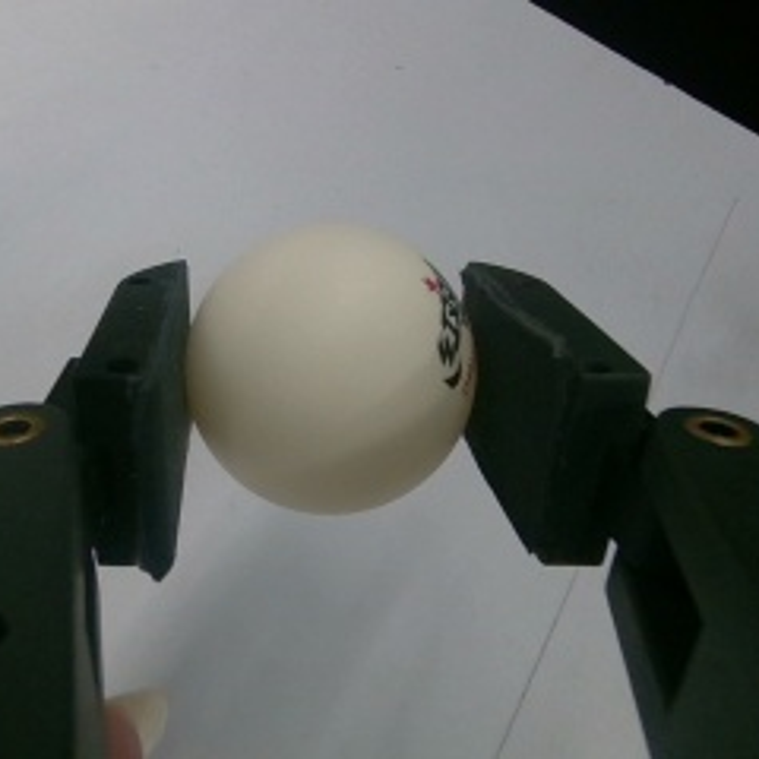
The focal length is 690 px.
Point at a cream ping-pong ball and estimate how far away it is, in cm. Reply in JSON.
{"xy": [330, 371], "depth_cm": 8.7}
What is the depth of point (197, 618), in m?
0.156
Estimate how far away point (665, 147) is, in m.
0.310
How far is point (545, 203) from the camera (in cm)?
26.9
